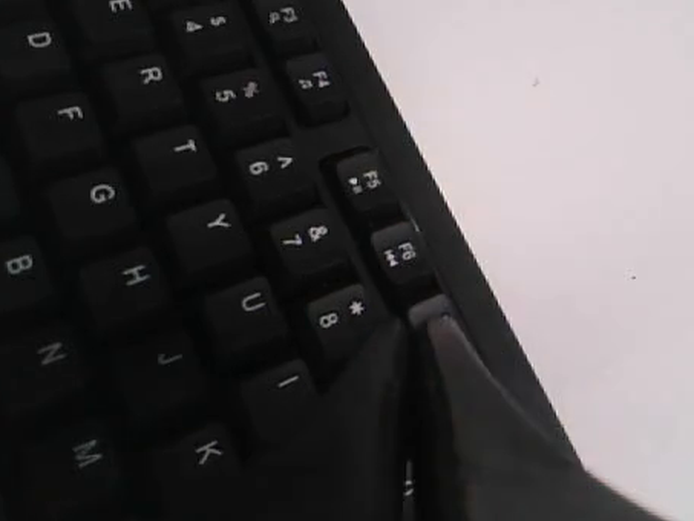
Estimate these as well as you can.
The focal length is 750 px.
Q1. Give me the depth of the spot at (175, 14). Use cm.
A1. about 17.7 cm

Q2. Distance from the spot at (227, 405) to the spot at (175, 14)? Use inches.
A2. about 3.6 in

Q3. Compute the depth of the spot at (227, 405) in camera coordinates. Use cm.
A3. about 15.5 cm

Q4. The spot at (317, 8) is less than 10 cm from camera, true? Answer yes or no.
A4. no

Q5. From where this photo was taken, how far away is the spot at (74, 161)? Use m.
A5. about 0.161 m

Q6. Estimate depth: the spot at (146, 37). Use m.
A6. about 0.174 m

